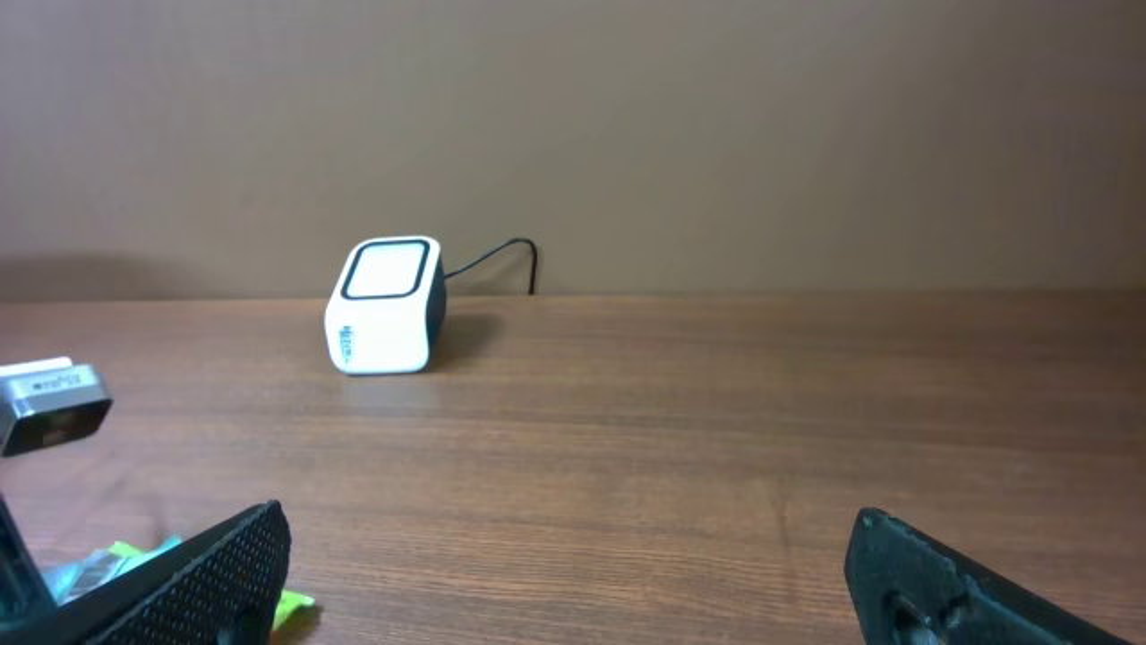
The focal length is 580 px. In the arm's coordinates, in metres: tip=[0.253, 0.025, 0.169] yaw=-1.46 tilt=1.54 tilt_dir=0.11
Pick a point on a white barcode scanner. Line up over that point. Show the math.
White barcode scanner: pixel (387, 298)
Going straight down, the gripper lands: below the picture
Error right in the picture ≈ -0.165 m
Error up in the picture ≈ 0.383 m
Picture right, in the arm's axes = (cos(yaw), sin(yaw)) = (cos(-1.46), sin(-1.46)) = (0.111, -0.994)
Picture up, in the arm's axes = (-sin(yaw), cos(yaw)) = (0.994, 0.111)
Move = error right × picture right + error up × picture up = -0.165 × (0.111, -0.994) + 0.383 × (0.994, 0.111) = (0.362, 0.207) m
Target = tip + move = (0.253, 0.025) + (0.362, 0.207) = (0.615, 0.232) m
Distance to move = √(0.362² + 0.207²) = 0.417 m
Lined up before moving (within 0.02 m)? 0.417 ≥ 0.02, so no
